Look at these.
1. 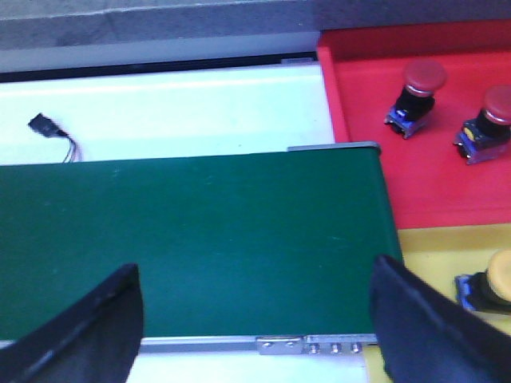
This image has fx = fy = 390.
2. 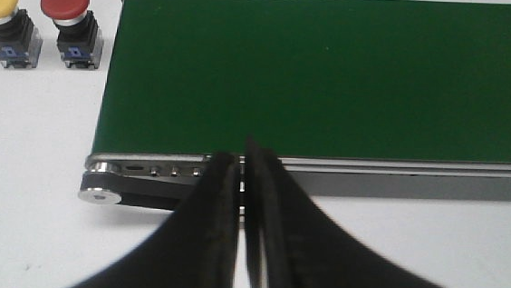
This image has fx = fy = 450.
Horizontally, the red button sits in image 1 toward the right.
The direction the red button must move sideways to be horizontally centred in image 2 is right.
